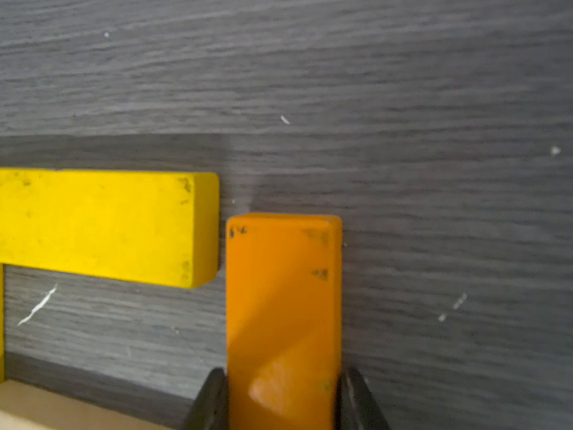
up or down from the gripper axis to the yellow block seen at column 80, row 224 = Up.
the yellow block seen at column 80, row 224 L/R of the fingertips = Left.
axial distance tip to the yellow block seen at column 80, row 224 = 3 cm.
